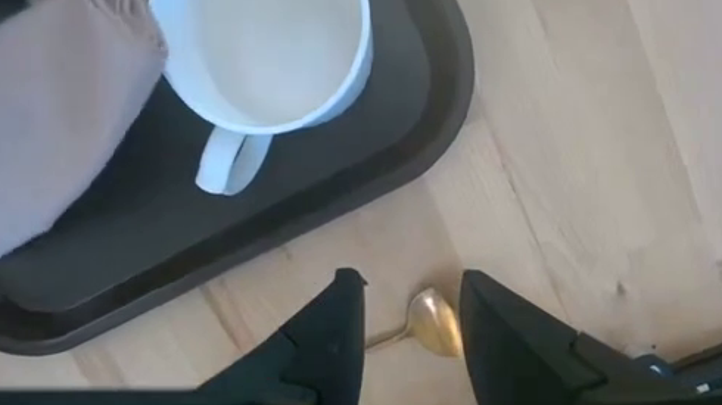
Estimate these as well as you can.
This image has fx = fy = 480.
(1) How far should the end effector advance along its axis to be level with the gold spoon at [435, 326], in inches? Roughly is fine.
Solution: 6
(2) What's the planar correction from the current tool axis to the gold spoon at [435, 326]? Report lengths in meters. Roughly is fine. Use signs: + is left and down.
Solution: -0.03, 0.11
